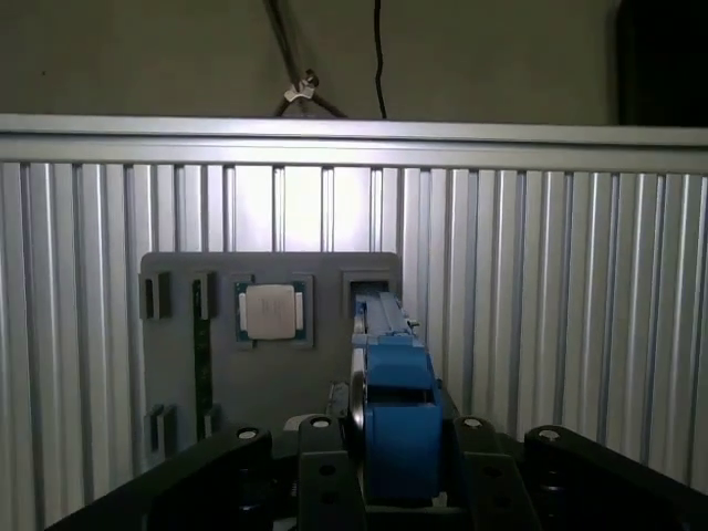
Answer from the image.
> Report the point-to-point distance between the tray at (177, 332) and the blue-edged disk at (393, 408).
I'd say 27.2 centimetres.
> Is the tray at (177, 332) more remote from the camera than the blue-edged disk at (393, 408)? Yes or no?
yes
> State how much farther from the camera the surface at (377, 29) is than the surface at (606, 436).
73.7 centimetres behind.
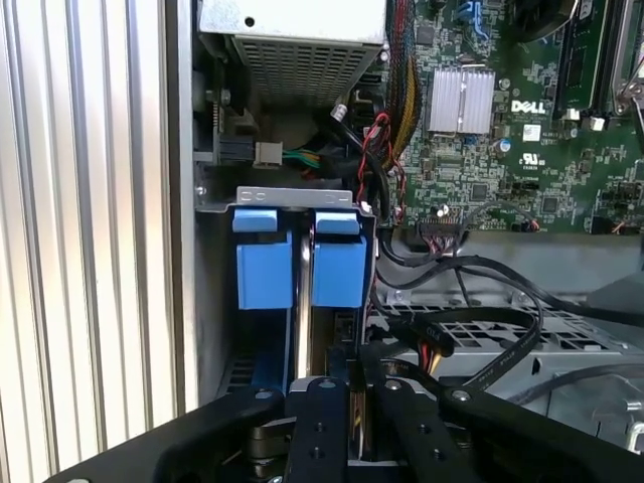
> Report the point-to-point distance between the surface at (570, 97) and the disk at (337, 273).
I'd say 23.6 centimetres.
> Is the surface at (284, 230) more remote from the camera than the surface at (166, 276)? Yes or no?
no
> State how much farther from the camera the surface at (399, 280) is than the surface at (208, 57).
16.6 centimetres behind.
